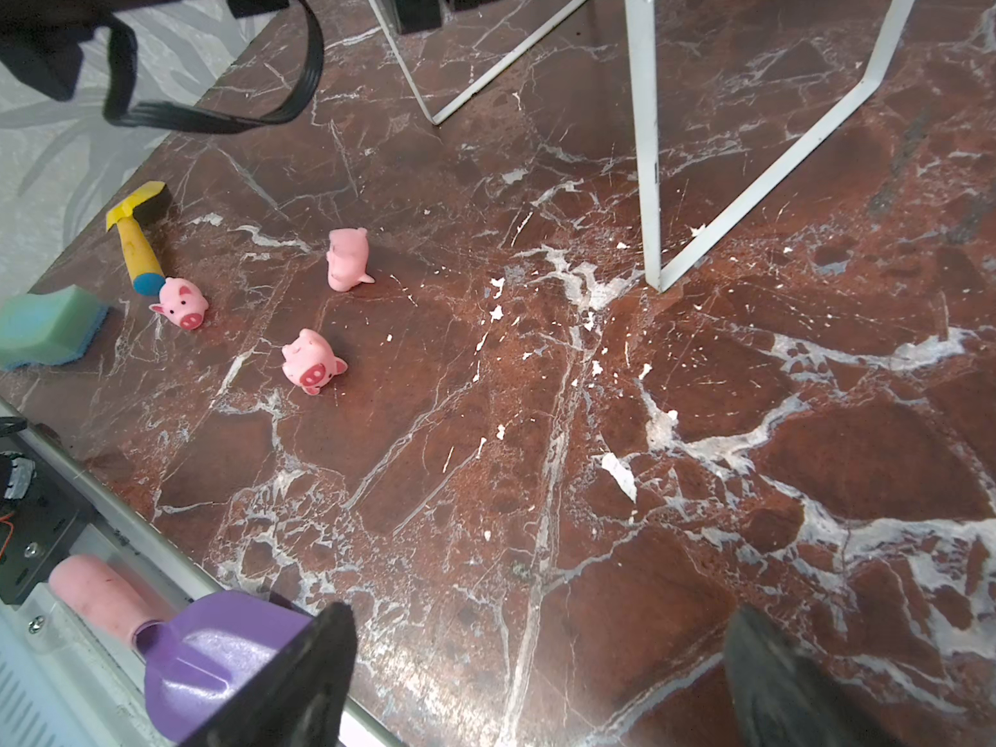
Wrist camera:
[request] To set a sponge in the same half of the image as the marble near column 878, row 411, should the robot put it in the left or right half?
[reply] Right.
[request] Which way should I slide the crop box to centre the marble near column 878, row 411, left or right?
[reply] Right.
